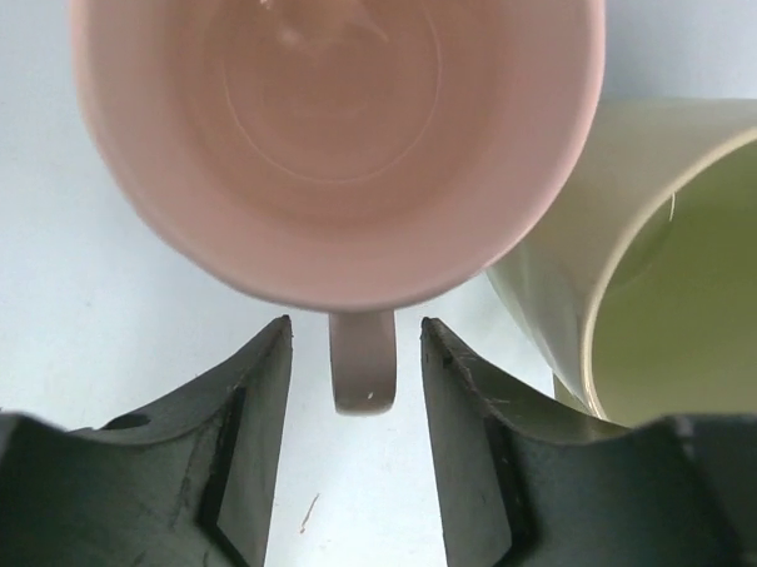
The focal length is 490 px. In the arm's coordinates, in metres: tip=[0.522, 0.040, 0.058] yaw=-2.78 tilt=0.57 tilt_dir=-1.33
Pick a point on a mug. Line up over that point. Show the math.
Mug: pixel (629, 284)
Going straight down, the gripper lands at: (354, 328)
Offset right in the picture ≈ 0.111 m
Offset up in the picture ≈ -0.003 m
Picture right, in the arm's axes = (cos(yaw), sin(yaw)) = (cos(-2.78), sin(-2.78)) = (-0.935, -0.354)
Picture up, in the arm's axes = (-sin(yaw), cos(yaw)) = (0.354, -0.935)
Move = offset right · picture right + offset up · picture up = 0.111 · (-0.935, -0.354) + (-0.003) · (0.354, -0.935) = (-0.105, -0.036) m
New position = tip + move = (0.522, 0.040) + (-0.105, -0.036) = (0.417, 0.004) m
Distance to move = √((-0.105)² + (-0.036)²) = 0.111 m
Lined up before moving (within 0.02 m)? 0.111 ≥ 0.02, so no
